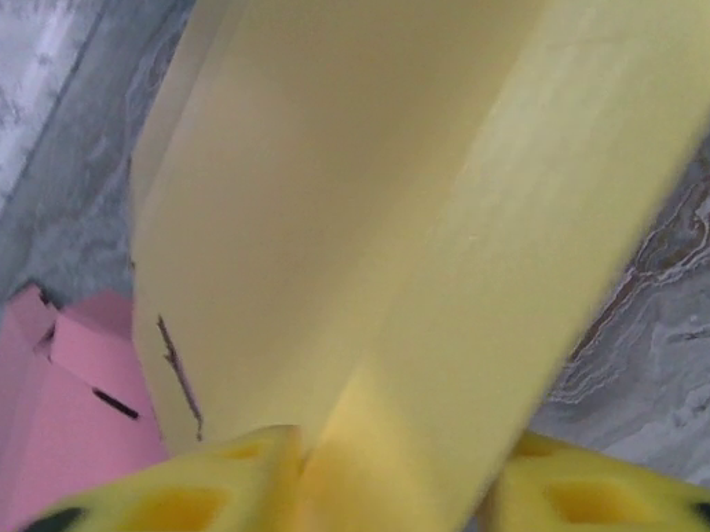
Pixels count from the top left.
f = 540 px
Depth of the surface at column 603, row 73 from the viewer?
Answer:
6.4cm
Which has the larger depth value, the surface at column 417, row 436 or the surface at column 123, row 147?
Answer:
the surface at column 123, row 147
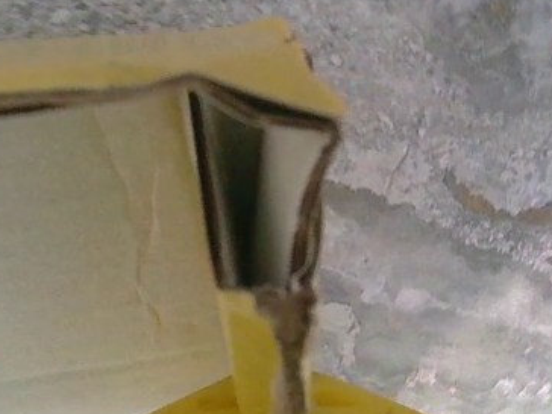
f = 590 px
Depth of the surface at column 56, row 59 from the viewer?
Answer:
10.5cm
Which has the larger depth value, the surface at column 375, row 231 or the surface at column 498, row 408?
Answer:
the surface at column 498, row 408
